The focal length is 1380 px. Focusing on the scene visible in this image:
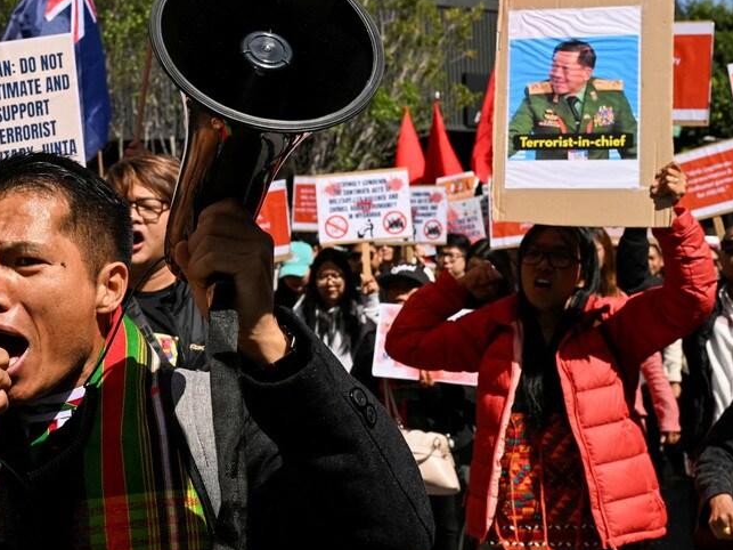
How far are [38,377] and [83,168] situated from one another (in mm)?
381

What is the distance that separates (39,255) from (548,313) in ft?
9.30

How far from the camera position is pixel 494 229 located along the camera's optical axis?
18.2 feet

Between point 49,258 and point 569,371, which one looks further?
point 569,371

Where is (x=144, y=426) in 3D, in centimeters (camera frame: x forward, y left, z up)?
(204, 33, -22)

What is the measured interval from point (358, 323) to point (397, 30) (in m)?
18.2

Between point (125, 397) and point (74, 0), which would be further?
point (74, 0)

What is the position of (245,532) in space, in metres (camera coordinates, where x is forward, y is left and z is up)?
(1.99, 0.17, -0.37)

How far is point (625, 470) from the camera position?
4.43 meters

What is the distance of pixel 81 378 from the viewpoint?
2074 mm

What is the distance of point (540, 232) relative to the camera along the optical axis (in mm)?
4607

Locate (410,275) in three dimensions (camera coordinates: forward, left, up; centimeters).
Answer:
(816, -25, 0)

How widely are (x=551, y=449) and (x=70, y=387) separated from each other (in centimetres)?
267

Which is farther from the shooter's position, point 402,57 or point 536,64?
point 402,57

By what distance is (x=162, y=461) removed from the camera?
202 cm

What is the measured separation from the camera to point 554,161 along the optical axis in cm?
442

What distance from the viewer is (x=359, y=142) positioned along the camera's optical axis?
88.7ft

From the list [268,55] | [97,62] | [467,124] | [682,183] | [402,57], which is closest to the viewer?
[268,55]

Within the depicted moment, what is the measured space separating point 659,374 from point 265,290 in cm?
504

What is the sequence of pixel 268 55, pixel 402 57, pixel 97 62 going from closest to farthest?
pixel 268 55 < pixel 97 62 < pixel 402 57

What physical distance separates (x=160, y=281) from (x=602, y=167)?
1.41 metres

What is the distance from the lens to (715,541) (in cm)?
521

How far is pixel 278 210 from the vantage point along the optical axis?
895 centimetres
